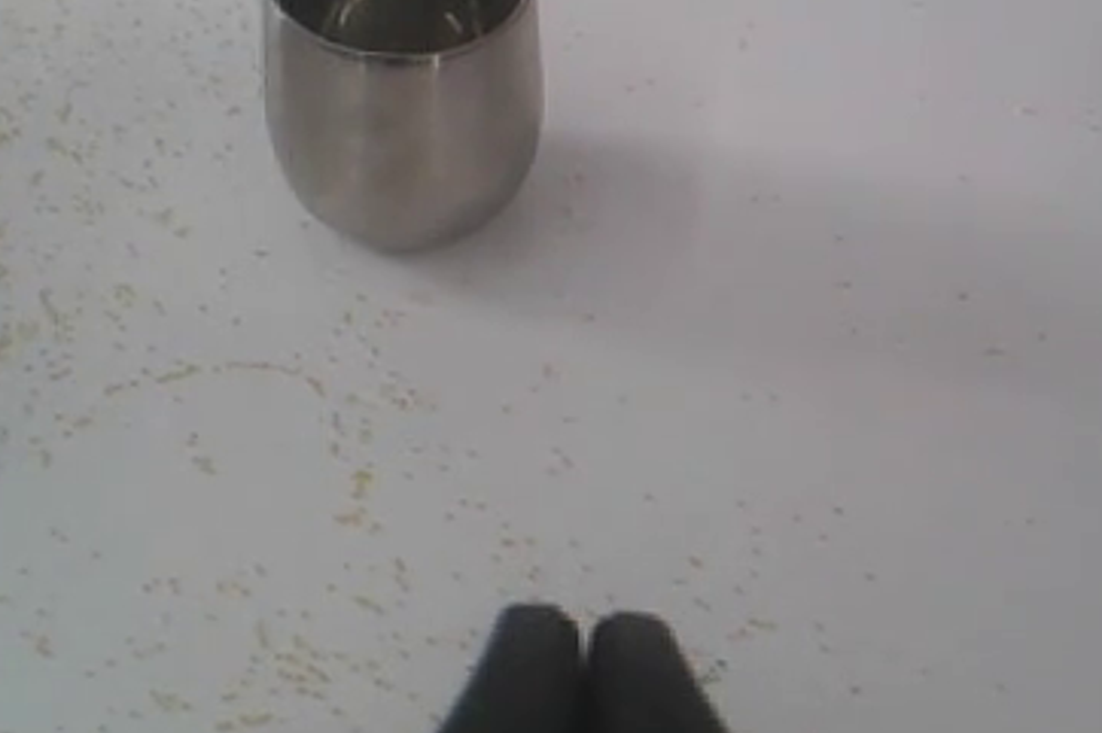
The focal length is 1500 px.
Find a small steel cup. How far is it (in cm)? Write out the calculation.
Position in the image: (400, 22)
Endpoints: (267, 80), (540, 63)
Size in the image = √((540 − 267)² + (80 − 63)²) = 274 px
Actual size ≈ 6.9 cm
Depth = focal length × actual size ÷ size in the image = 1500 × 6.9 ÷ 274 = 37.8 cm
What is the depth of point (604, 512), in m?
0.364
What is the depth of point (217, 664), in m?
0.333
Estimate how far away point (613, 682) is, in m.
0.103
